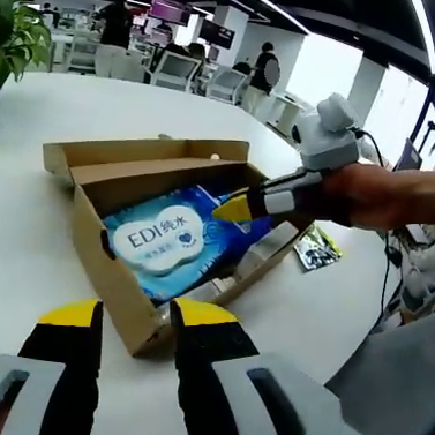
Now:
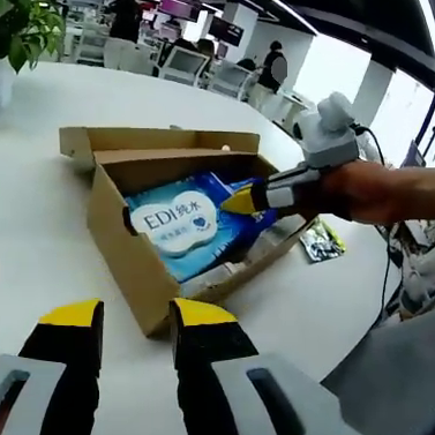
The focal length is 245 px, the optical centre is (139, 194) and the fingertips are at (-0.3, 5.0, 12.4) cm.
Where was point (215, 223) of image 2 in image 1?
[201, 238]
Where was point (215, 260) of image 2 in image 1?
[201, 277]
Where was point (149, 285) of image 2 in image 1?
[131, 308]
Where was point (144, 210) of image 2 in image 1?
[128, 228]
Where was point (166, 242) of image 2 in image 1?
[150, 261]
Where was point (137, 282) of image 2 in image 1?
[120, 304]
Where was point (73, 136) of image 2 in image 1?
[54, 153]
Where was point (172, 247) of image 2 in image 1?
[156, 265]
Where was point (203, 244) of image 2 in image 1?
[189, 260]
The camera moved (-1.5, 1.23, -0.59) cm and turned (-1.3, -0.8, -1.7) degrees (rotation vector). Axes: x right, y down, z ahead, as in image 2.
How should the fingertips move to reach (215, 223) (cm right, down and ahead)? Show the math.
In image 1: (201, 238)
Lens distortion: small
With the camera's turn undone = (201, 238) rotated by (1.3, 0.8, 1.7) degrees = (203, 234)
Disparity in x = 203 - 215 = -12 px
Pixels from centre = 203 - 139 = 64 px
Depth = (focal length * move right - pixels from centre * move ahead) / disparity = (245 * (-1.5) - 64 * (-0.59)) / (-12) = (-367.5 - (-37.76)) / (-12) = -329.74 / (-12) = 27.5 cm
Right of the camera ≈ 8.9 cm
Down from the camera ≈ 3.3 cm
Offset = (right, down, depth) - fingertips = (8.9, 3.3, 27.5) - (-0.3, 5.0, 12.4) = (9.2, -1.7, 15.1) cm
If I closed now, would that point be between the fingertips? no
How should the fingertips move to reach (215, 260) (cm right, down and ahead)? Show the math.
In image 1: (201, 277)
Lens distortion: small
With the camera's turn undone = (201, 277) rotated by (1.3, 0.8, 1.7) degrees = (202, 273)
Disparity in x = 202 - 215 = -13 px
Pixels from centre = 202 - 139 = 63 px
Depth = (focal length * move right - pixels from centre * move ahead) / disparity = (245 * (-1.5) - 63 * (-0.59)) / (-13) = (-367.5 - (-37.17)) / (-13) = -330.33 / (-13) = 25.4 cm
Right of the camera ≈ 8.4 cm
Down from the camera ≈ 7.3 cm
Offset = (right, down, depth) - fingertips = (8.4, 7.3, 25.4) - (-0.3, 5.0, 12.4) = (8.7, 2.3, 13.0) cm
If I closed now, would that point be between the fingertips? no
